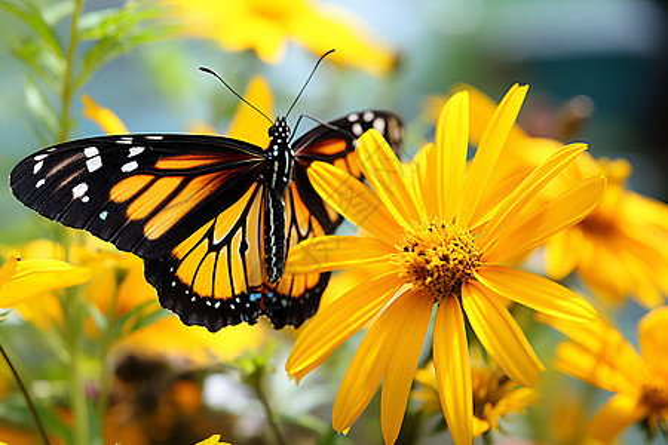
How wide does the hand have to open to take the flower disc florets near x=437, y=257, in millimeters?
15 mm
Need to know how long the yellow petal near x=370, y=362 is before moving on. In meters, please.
0.027 m
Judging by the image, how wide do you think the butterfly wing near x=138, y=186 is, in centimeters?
2.3 cm
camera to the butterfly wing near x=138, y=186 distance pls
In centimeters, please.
22.8 cm
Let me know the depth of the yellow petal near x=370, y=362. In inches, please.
8.0 in
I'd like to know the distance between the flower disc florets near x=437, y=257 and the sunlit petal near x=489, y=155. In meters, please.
0.020 m
